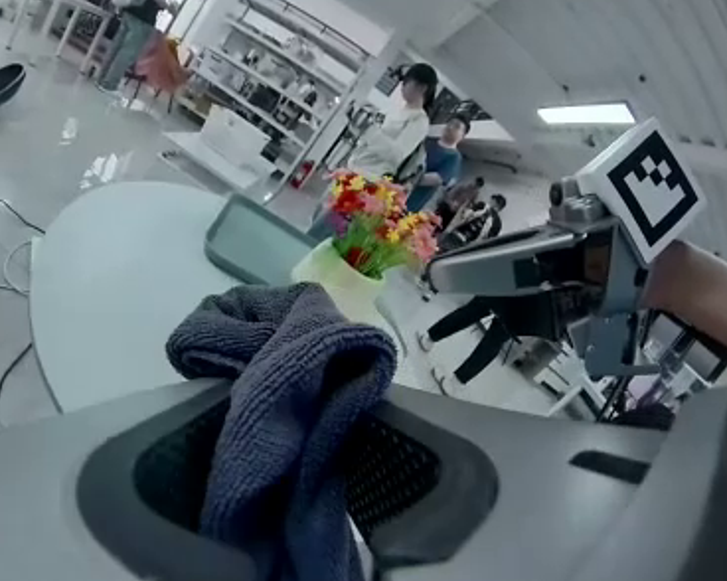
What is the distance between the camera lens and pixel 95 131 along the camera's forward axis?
129.4 centimetres

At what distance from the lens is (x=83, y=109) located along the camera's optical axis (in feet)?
4.345

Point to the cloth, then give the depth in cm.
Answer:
[291,398], 8.5 cm

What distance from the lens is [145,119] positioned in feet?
6.526

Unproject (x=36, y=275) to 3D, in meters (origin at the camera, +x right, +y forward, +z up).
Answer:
(-0.223, 0.132, -0.002)

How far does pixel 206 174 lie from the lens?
1.202 meters

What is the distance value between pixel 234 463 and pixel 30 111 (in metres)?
2.338

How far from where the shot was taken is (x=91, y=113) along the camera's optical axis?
1.373 m

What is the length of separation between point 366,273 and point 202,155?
126.0 centimetres

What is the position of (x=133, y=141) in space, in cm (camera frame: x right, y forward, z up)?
(-167.5, 158.7, 107.1)

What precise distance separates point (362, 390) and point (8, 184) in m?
1.546

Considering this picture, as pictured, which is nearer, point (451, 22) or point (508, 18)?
point (508, 18)

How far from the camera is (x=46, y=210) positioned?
73.7cm

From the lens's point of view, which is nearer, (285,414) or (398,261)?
(285,414)

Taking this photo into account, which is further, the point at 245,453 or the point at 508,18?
the point at 508,18

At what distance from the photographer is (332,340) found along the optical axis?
0.297 ft

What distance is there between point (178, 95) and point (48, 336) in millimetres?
3749

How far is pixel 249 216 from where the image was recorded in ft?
1.511
